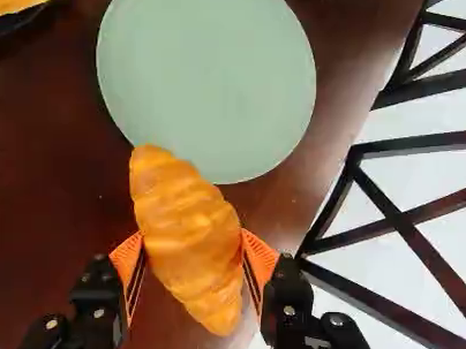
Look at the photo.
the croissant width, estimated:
6.1 centimetres.
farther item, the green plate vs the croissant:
The green plate.
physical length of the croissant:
13.3 centimetres.
